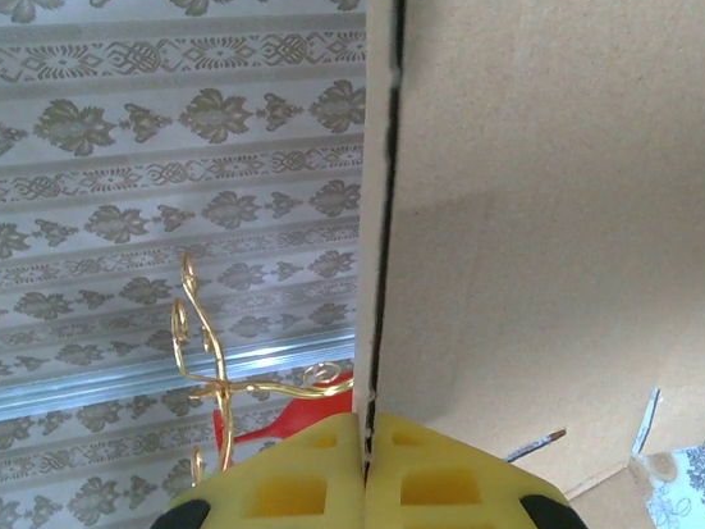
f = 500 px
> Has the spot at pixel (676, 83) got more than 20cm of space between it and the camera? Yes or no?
No.
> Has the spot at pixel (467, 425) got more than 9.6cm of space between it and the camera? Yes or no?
Yes.
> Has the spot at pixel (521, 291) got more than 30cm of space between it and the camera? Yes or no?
No.
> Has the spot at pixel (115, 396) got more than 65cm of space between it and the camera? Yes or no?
Yes.
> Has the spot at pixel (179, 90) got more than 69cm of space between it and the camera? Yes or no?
No.
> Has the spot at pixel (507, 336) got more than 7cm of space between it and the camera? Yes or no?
Yes.
